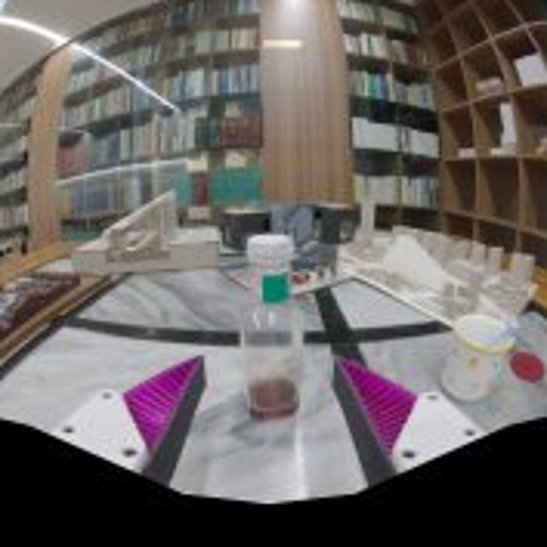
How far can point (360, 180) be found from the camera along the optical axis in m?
2.144

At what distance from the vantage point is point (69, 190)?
7.052ft

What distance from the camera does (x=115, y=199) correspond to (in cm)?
219.4

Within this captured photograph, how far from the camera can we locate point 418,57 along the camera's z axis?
1.709 metres

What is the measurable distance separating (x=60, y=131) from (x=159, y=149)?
144.0cm

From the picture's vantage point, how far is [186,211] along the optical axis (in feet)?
7.655

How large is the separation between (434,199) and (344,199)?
0.952 m

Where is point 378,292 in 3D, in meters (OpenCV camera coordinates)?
(0.265, 0.049, 0.648)

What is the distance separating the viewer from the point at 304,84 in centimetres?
188.6

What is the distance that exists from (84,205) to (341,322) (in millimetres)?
2780

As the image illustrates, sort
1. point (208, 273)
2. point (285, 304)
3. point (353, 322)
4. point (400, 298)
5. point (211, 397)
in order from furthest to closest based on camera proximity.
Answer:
point (208, 273), point (400, 298), point (353, 322), point (211, 397), point (285, 304)

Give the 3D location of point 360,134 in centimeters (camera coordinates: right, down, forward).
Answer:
(75.5, -118.8, 202.8)

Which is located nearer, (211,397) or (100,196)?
(211,397)

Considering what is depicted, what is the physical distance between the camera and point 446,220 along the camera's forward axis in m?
2.221

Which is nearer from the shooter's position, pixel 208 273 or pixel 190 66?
pixel 208 273

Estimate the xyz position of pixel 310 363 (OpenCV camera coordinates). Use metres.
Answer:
(0.056, 0.135, 0.388)

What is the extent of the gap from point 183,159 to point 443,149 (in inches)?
95.48

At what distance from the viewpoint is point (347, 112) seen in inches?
77.11

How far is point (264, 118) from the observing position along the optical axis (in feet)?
6.538

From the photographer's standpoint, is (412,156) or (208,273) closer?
(208,273)

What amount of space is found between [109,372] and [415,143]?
2.669 m

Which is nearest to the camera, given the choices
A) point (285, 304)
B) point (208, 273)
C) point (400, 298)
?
point (285, 304)

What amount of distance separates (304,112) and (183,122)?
1050mm
